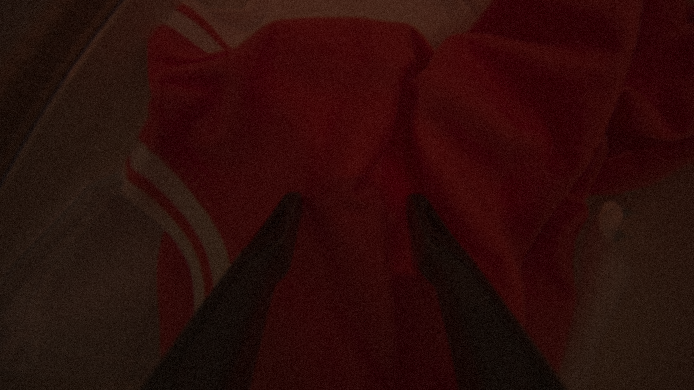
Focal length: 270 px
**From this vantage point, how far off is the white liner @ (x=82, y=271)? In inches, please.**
Roughly 6.9 inches from the viewpoint.

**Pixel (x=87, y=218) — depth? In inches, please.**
7.0 inches or so.

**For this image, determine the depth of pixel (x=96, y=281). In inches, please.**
Close to 6.9 inches.

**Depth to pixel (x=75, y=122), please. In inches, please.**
Around 7.4 inches.

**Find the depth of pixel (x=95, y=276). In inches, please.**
Somewhere near 6.9 inches.

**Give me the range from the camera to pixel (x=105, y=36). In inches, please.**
It's 7.9 inches away.

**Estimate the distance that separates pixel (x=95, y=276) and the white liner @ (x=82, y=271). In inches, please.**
Estimated: 0.4 inches.

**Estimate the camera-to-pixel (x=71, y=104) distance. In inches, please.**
The camera is 7.5 inches from pixel (x=71, y=104).

